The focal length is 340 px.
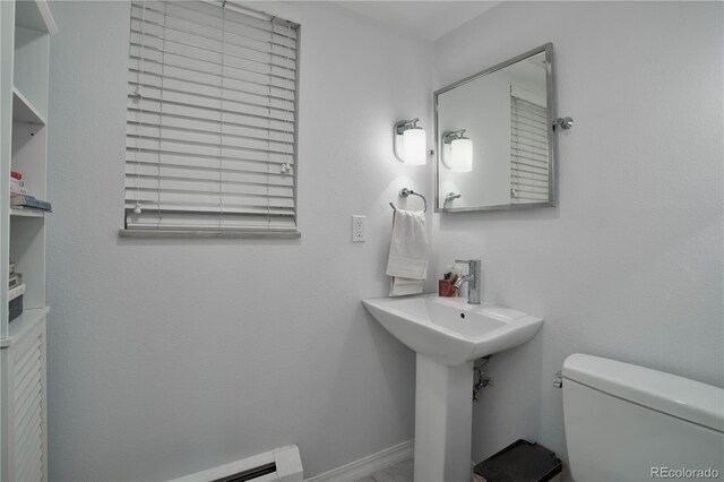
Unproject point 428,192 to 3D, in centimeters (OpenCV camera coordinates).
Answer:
(36, -26, 187)

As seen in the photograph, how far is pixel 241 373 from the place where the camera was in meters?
1.38

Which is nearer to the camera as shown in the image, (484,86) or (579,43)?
(579,43)

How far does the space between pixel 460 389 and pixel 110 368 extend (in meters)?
1.27

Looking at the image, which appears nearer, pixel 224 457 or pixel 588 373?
pixel 588 373

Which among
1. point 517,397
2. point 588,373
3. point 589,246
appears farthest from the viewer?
point 517,397

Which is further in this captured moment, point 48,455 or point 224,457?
point 224,457

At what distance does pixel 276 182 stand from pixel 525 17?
126 cm

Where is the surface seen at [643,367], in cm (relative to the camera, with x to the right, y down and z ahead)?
(89, 40, 109)

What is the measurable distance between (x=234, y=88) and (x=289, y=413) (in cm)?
137

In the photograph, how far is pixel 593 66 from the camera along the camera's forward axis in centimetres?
123

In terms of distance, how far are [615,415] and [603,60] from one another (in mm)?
1161

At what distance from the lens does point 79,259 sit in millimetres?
1127

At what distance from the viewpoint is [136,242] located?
47.3 inches

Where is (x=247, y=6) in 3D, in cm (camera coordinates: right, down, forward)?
(-45, -93, 136)

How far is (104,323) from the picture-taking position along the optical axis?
1.16 meters

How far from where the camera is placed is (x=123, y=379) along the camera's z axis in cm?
119

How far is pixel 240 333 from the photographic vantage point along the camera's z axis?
54.0 inches

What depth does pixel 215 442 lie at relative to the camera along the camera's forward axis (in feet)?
4.39

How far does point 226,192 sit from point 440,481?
4.63ft

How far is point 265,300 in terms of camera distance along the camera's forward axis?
142 centimetres

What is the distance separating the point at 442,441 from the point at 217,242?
3.81 ft

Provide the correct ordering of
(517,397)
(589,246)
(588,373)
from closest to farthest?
(588,373), (589,246), (517,397)
